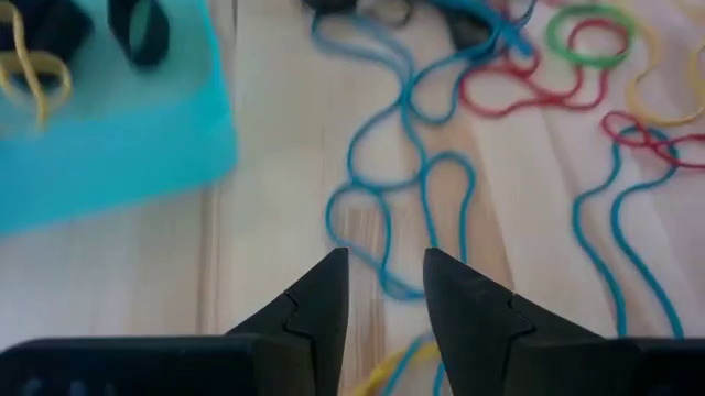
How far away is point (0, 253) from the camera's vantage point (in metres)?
0.153

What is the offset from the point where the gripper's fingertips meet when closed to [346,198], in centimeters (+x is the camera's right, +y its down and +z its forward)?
(-1.5, -2.0, 6.7)

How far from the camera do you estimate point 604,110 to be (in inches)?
8.30

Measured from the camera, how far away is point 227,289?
156 millimetres

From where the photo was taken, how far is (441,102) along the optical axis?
203mm

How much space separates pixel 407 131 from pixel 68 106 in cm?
17.7

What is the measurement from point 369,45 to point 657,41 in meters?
0.196

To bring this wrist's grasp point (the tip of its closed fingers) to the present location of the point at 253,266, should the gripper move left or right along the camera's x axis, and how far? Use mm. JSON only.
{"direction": "left", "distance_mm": 56}

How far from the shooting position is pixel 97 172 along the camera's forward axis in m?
0.170

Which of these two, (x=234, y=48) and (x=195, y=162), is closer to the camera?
(x=195, y=162)

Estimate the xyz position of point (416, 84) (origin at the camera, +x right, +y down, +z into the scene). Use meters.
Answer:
(0.036, -0.068, 0.206)

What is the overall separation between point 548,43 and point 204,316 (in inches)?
9.96

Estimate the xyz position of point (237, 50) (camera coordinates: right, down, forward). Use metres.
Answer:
(-0.068, -0.088, 0.206)

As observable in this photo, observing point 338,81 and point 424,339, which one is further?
point 338,81

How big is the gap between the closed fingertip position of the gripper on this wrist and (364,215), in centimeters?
6.6

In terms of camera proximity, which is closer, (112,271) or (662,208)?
(112,271)

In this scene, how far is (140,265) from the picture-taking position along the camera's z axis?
0.156 m

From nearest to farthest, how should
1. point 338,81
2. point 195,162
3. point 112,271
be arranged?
point 112,271 < point 195,162 < point 338,81

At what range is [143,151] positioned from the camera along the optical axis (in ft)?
0.578

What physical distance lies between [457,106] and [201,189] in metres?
0.145

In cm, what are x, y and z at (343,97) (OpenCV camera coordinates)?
(-0.7, -5.8, 19.9)

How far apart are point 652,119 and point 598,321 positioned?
0.133 m

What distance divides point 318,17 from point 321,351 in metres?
0.211

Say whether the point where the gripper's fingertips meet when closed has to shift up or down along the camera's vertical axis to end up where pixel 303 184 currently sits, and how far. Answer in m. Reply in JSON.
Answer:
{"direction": "up", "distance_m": 0.028}

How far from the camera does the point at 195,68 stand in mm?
198

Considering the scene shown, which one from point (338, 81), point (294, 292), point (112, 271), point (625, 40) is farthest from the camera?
point (625, 40)

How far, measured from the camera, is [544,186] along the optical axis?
188mm
